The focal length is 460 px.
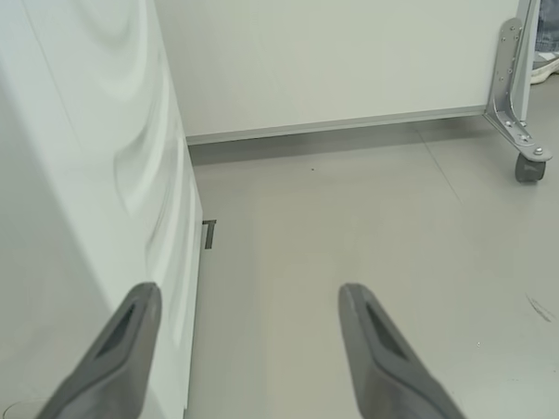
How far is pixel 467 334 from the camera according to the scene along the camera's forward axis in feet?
1.911

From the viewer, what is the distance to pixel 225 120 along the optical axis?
88.1 centimetres

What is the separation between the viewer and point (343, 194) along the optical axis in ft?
2.825

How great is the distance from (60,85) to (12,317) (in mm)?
168

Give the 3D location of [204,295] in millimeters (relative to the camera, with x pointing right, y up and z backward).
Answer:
(-112, -125, -667)

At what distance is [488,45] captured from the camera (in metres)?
0.848

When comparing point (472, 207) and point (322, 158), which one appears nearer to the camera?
point (472, 207)

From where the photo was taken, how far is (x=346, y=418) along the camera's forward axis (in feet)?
1.600

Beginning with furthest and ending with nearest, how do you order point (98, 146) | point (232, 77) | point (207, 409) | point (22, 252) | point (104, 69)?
point (232, 77)
point (207, 409)
point (104, 69)
point (98, 146)
point (22, 252)

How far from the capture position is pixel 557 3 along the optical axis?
109.2 cm

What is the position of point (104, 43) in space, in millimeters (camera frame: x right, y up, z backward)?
(-149, 140, -401)

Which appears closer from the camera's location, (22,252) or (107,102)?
(22,252)

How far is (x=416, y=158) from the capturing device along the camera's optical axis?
36.93 inches

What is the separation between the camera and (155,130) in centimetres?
55.7

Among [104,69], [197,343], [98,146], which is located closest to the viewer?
[98,146]

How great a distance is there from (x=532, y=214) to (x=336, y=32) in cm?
42.8

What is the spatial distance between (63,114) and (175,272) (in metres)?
0.284

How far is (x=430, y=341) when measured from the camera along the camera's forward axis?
575 mm

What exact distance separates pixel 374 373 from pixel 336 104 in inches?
32.65

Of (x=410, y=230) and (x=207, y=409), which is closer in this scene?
(x=207, y=409)

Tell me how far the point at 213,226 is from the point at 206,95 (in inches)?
9.24

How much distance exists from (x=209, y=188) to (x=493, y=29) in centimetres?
54.8

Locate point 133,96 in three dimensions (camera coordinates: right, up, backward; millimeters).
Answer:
(-147, 113, -471)
